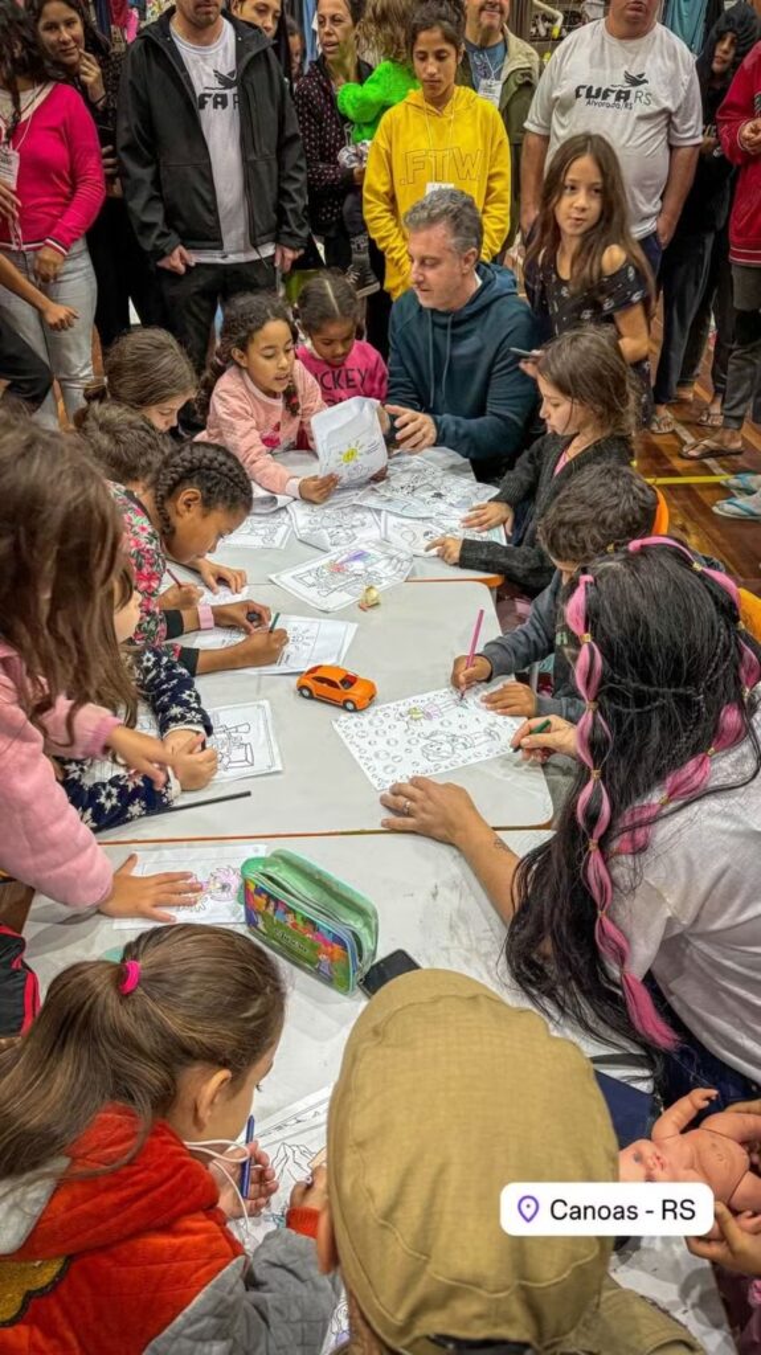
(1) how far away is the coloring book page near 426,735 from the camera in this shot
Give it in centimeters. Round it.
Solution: Approximately 203 cm.
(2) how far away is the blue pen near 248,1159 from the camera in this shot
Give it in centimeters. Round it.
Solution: Approximately 145 cm.
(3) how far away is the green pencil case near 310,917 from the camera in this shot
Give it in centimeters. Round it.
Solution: Approximately 162 cm.
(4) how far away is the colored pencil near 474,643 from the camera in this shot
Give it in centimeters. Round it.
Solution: Approximately 222 cm.
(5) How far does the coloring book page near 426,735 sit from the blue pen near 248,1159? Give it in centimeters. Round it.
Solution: It's about 75 cm.
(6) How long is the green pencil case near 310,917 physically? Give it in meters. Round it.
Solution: close to 0.20 m
